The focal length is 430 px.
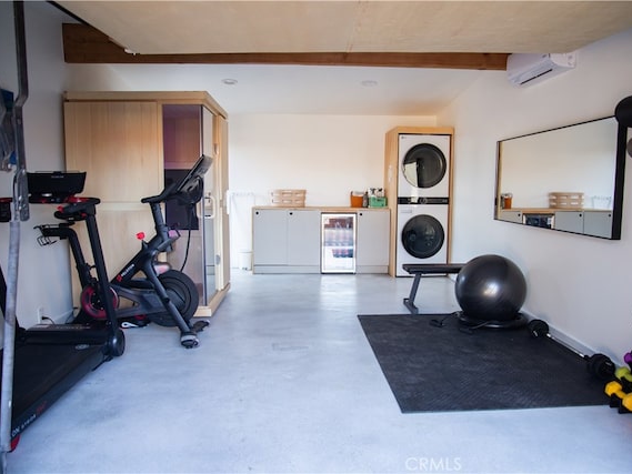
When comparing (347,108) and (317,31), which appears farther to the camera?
(347,108)

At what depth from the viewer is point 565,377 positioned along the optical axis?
279cm

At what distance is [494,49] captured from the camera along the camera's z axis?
2.90 metres

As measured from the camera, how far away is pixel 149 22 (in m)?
2.48

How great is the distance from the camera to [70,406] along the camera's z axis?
8.16ft

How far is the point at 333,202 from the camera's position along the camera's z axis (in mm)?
6917

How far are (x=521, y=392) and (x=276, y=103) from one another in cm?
482

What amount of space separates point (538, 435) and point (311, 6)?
2499 mm

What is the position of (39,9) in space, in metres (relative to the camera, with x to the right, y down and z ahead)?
(-2.25, -1.85, 3.54)

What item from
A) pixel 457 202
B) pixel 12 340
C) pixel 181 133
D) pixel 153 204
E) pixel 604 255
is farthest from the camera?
pixel 457 202

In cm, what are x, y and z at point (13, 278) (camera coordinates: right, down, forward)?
(-121, 16, 174)

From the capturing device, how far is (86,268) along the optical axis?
130 inches

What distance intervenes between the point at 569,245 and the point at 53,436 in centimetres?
364

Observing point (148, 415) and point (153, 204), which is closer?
point (148, 415)

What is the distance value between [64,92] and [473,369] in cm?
414

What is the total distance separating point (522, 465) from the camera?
1939 millimetres

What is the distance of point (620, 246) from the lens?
278 cm

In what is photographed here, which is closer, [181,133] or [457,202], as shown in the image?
[181,133]

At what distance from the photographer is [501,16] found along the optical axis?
2290mm

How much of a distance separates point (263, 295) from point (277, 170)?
8.27 feet

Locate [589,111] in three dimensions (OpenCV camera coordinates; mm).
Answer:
(2016, -926, 3105)

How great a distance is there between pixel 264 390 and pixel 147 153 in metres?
2.42

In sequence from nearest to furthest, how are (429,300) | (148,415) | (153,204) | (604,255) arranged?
(148,415) < (604,255) < (153,204) < (429,300)
